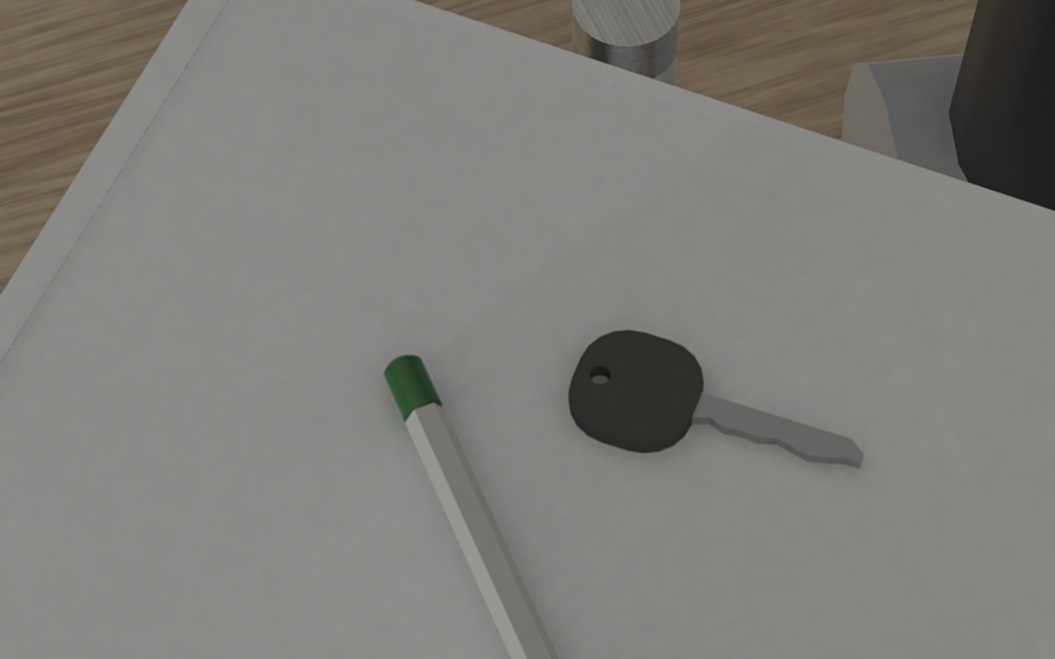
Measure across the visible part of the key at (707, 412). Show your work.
True size ≈ 5.6 cm
Edge pixels: (574, 372), (861, 460)
Size in pixels = sqrt((861 - 574)^2 + (460 - 372)^2) = 300 px
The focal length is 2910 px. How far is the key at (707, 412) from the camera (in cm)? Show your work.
Distance from the camera = focal length * true size / size in pixels = 2910 * 5.6 / 300 = 54.3 cm
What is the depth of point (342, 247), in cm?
56.1
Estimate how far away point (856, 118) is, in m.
0.913
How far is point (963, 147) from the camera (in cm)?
84.3
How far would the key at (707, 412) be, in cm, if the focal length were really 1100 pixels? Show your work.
Distance from the camera = focal length * true size / size in pixels = 1100 * 5.6 / 300 = 20.5 cm
